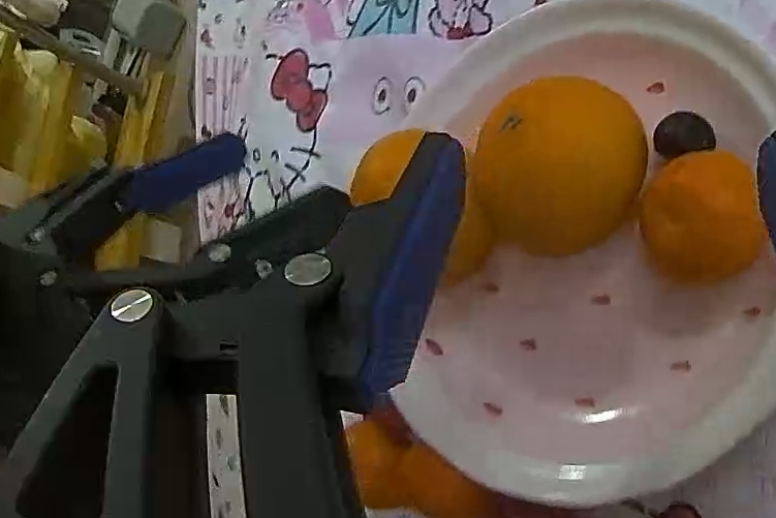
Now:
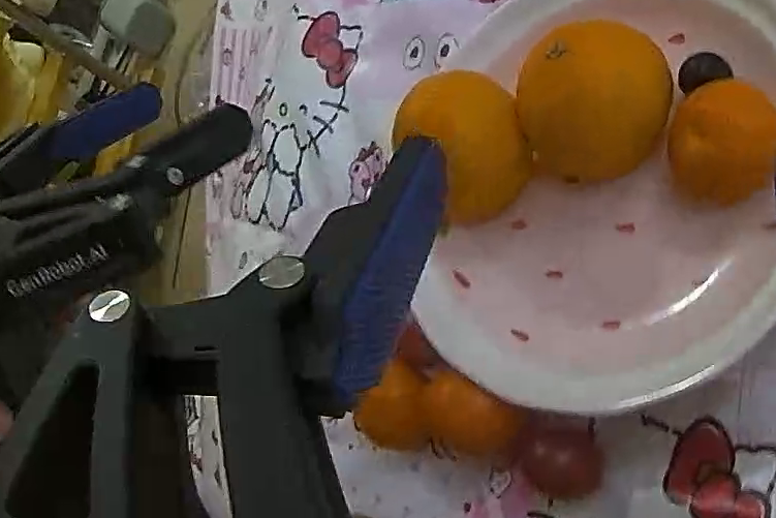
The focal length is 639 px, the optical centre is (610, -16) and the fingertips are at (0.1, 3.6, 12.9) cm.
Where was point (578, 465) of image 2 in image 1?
out of view
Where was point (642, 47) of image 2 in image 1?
[613, 106]
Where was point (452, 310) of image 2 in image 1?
[423, 379]
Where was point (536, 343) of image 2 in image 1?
[509, 418]
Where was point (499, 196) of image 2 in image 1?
[470, 256]
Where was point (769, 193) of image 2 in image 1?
[751, 272]
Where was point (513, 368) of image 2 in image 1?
[486, 444]
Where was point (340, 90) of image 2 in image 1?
[311, 134]
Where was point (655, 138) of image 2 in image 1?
[628, 205]
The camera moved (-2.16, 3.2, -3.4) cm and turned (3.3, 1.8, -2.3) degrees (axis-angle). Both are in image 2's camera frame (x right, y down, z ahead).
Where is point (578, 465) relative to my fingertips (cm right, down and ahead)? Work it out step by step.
Same point in image 1: out of view, so can't triangulate
Estimated depth ≈ 18.1 cm
Right of the camera ≈ -1.1 cm
Down from the camera ≈ 17.2 cm
From the fingertips = (right, down, depth) - fingertips = (-1.1, 17.2, 18.1) - (0.1, 3.6, 12.9) = (-1.2, 13.6, 5.2) cm
Between the fingers? no
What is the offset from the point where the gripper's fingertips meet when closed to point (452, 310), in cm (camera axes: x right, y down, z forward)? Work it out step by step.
Same point in image 1: (423, 379)
Lens distortion: too large to triangulate
Estimated depth ≈ 23.4 cm
Right of the camera ≈ -6.5 cm
Down from the camera ≈ 13.5 cm
From the fingertips = (right, down, depth) - fingertips = (-6.5, 13.5, 23.4) - (0.1, 3.6, 12.9) = (-6.6, 9.9, 10.5) cm
Between the fingers? no
